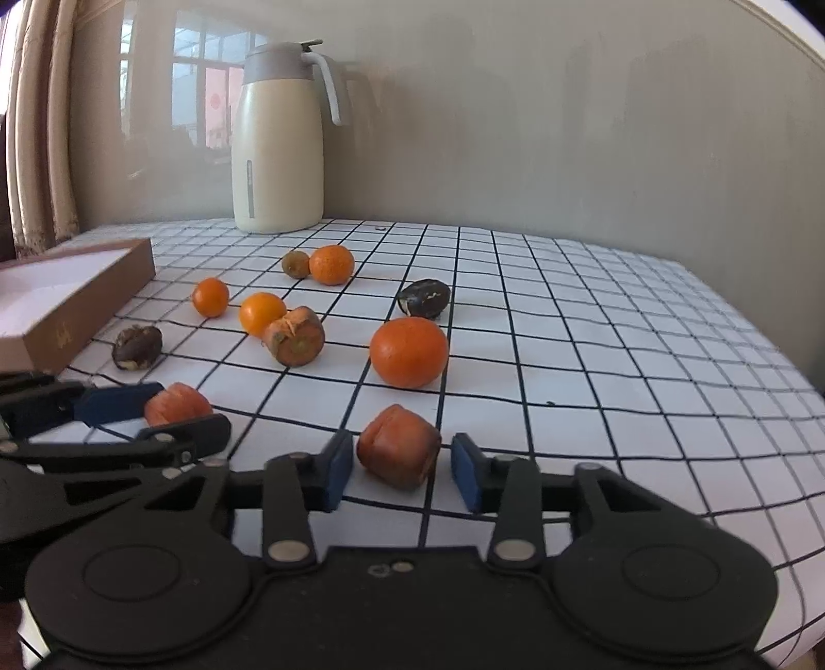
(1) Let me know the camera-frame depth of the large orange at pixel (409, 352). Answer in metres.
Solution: 0.201 metres.
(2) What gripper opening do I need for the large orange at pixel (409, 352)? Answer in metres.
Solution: 0.043 metres.
